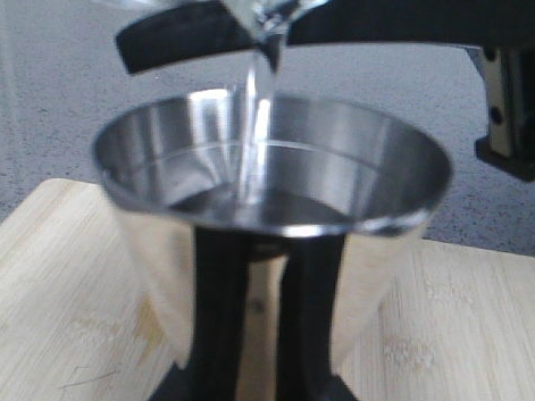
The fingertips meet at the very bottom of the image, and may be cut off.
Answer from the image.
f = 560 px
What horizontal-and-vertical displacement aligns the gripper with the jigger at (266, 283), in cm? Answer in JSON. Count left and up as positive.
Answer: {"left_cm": -0.1, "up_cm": 4.7}
